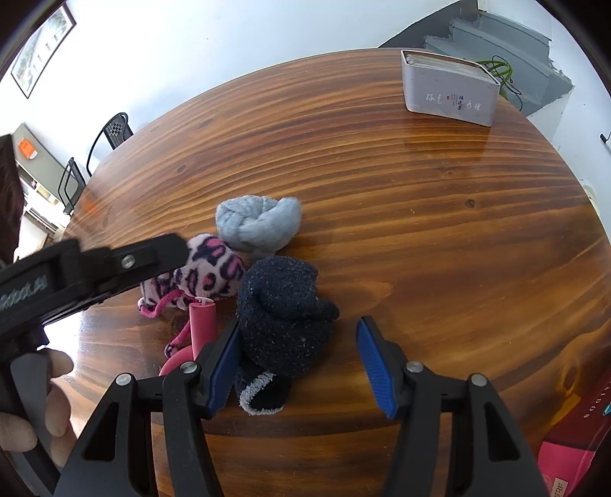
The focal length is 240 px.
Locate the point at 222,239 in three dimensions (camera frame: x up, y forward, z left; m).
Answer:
(0.013, 0.139, 0.048)

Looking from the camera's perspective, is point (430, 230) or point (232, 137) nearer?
point (430, 230)

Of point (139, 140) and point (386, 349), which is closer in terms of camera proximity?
point (386, 349)

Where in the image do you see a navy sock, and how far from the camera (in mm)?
(286, 314), 101 mm

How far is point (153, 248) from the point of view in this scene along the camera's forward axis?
9.6 centimetres

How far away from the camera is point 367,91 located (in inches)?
9.28

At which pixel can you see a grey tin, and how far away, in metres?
(448, 88), 0.152 metres

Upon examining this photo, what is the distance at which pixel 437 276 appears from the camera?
0.125 metres

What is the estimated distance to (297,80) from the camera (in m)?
0.299

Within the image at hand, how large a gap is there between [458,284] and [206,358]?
0.464 feet

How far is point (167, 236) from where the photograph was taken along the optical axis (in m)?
0.108

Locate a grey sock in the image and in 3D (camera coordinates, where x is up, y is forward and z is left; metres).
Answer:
(257,223), at (0.021, 0.132, 0.025)

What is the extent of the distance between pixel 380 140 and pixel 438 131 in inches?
2.62

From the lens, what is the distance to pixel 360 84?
0.250m

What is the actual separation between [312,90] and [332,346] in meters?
0.321

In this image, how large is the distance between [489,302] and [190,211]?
257mm

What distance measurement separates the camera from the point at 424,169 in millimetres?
161

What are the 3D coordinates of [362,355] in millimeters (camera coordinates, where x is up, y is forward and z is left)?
(-45, 103, -30)

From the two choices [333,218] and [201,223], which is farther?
[201,223]

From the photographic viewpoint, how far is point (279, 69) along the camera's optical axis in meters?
0.354
